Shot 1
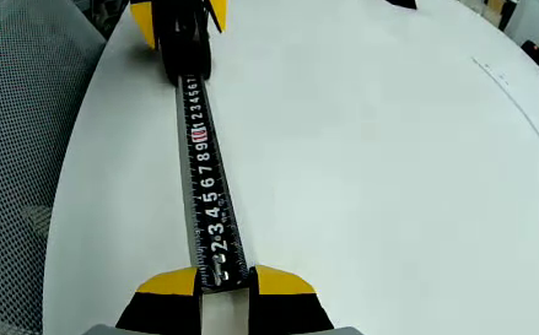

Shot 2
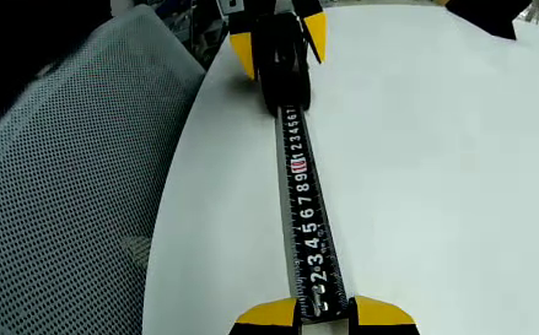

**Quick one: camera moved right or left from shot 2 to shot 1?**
Right.

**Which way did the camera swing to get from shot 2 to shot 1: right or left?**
Right.

